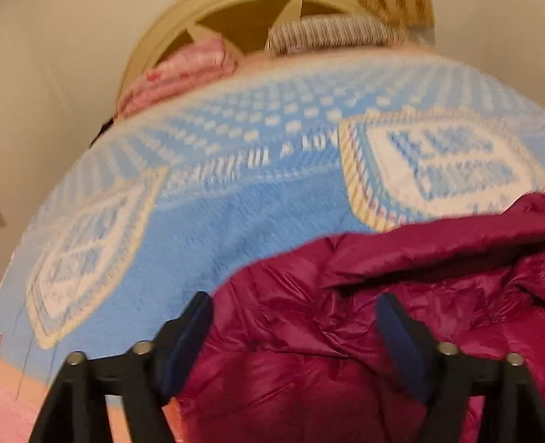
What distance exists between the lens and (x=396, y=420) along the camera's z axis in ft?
0.307

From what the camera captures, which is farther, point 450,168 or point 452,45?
point 452,45

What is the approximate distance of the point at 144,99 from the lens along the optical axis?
36.74 inches

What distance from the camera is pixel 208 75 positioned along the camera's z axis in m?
0.927

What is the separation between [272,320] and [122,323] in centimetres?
16.8

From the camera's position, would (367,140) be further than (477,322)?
Yes

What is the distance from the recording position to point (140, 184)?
41.5 centimetres

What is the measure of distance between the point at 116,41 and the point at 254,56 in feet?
3.073

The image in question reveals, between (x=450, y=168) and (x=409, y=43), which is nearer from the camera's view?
(x=450, y=168)

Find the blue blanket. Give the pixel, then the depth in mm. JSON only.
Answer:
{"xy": [249, 205], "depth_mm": 292}

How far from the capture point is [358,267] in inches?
5.84

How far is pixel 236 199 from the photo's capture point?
0.998 ft

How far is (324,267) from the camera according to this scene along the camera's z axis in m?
0.179

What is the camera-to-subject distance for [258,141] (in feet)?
1.337

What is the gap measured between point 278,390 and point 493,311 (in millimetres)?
156

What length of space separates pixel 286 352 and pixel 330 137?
313 millimetres

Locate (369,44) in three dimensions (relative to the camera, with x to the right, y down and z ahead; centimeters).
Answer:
(42.7, -82.1, 92.4)

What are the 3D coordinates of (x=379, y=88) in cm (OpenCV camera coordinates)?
(23.4, -30.0, 48.7)
